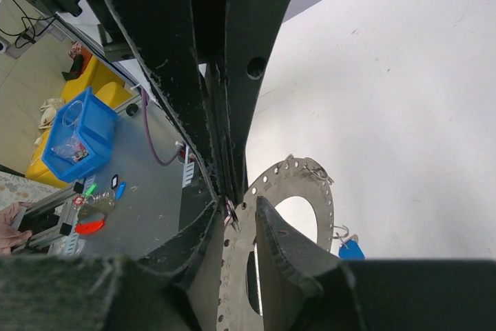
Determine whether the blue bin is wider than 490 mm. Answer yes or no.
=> No.
